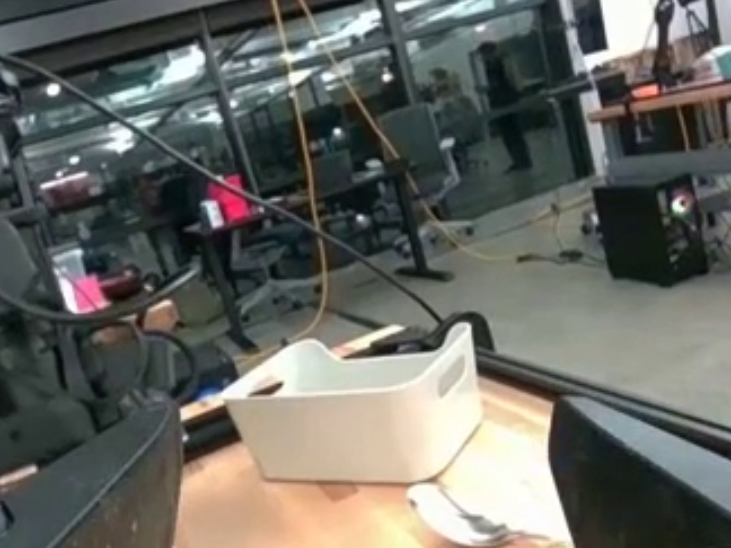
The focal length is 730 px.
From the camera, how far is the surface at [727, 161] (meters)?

3.266 meters

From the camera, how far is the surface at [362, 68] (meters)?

4.895 meters

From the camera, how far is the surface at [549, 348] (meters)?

3.144 meters

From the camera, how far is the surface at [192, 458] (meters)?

0.713 meters

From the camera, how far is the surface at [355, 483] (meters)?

0.574 meters

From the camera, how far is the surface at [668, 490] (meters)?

0.083 meters

